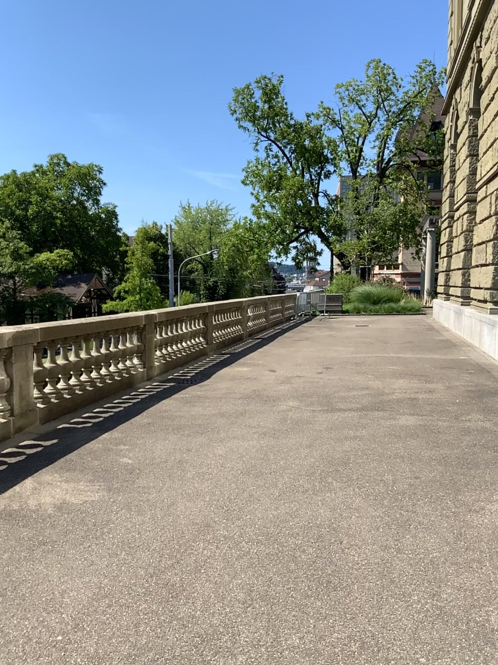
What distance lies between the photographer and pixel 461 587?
266 centimetres

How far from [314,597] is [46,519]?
73.7 inches

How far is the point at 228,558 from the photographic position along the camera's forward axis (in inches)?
116

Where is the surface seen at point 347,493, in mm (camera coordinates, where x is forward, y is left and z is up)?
(3842, -690, -1164)

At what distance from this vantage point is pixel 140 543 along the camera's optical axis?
317cm

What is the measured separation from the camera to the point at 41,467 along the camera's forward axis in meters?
4.71

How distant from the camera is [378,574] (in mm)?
2777

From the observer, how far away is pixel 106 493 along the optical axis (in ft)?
12.9

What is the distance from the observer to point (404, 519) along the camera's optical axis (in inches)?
134

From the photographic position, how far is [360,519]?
3.42m

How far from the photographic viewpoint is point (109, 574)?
9.27 ft

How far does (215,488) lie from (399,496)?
50.2 inches

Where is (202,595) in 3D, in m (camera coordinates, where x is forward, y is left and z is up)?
(2.61, 0.21, -1.26)

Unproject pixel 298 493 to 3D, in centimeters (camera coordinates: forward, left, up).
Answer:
(386, -35, -117)

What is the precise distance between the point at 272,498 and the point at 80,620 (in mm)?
1611
